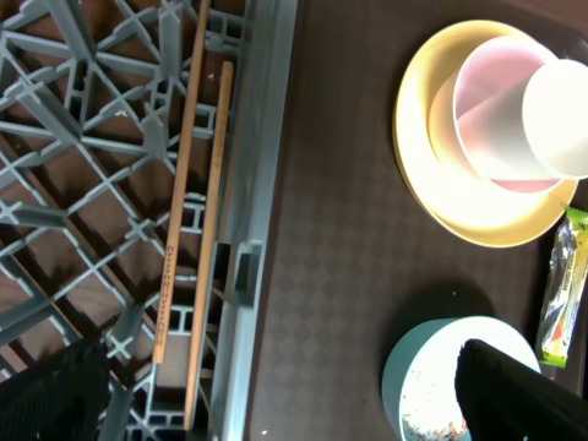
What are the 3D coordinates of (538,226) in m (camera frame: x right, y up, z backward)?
(0.201, -0.005, -0.333)

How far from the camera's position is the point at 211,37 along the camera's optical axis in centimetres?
26.8

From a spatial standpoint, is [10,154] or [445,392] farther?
[445,392]

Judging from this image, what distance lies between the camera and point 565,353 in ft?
1.10

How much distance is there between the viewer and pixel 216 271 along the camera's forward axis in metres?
0.26

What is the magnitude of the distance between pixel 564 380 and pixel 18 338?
426 millimetres

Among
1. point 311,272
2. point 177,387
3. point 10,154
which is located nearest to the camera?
point 10,154

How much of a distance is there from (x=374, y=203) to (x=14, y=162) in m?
0.24

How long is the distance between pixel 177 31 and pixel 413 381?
11.16 inches

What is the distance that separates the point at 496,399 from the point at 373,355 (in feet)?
0.78

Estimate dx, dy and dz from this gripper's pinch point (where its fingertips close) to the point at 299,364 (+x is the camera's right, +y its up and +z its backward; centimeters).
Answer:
(0.8, -7.0, -19.2)

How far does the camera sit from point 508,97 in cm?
26.3

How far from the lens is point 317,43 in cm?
30.4

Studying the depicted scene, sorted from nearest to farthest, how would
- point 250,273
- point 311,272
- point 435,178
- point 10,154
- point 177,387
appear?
point 250,273 → point 10,154 → point 177,387 → point 311,272 → point 435,178

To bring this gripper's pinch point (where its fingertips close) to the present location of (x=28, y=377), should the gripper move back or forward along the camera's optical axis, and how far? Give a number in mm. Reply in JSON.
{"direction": "back", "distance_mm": 25}

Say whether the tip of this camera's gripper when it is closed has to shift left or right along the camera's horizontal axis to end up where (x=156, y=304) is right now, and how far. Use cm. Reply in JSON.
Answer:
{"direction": "left", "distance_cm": 8.7}

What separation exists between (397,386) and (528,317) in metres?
0.15

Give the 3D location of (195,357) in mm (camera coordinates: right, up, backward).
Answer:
(-65, -90, -260)

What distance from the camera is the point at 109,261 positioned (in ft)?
0.84

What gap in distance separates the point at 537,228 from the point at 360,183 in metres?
0.15

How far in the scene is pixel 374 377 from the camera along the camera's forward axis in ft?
1.00

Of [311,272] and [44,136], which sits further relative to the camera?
[311,272]

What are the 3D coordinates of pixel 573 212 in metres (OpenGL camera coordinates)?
(0.233, 0.007, -0.339)

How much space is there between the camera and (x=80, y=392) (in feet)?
0.28

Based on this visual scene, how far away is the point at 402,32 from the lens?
0.33 m

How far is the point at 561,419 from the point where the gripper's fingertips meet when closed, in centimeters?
5.7

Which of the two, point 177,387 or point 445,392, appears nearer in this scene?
point 177,387
